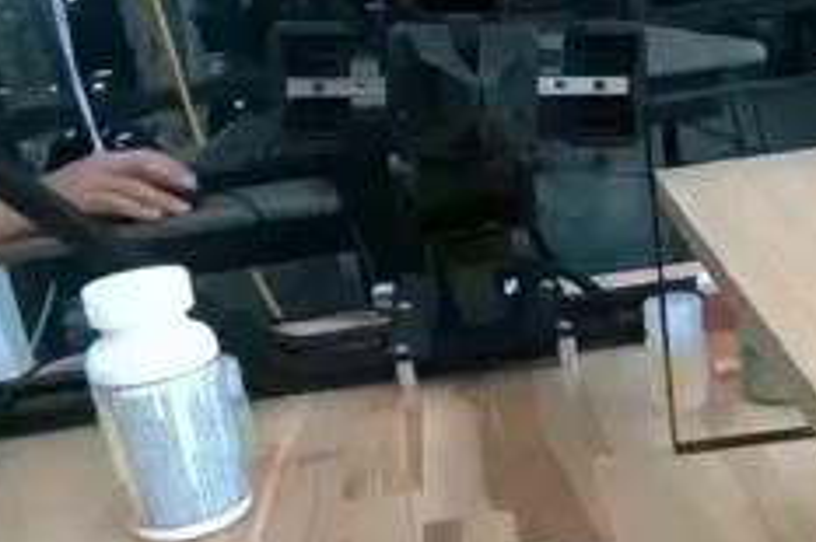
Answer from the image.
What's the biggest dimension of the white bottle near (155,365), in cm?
Maybe 14.0 cm.
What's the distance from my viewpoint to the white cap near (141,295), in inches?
Approximately 22.3 in.
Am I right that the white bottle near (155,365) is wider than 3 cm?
yes
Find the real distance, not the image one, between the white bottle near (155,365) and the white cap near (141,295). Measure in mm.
I'd say 36 mm.
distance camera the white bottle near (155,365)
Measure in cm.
Maybe 56.2 cm.
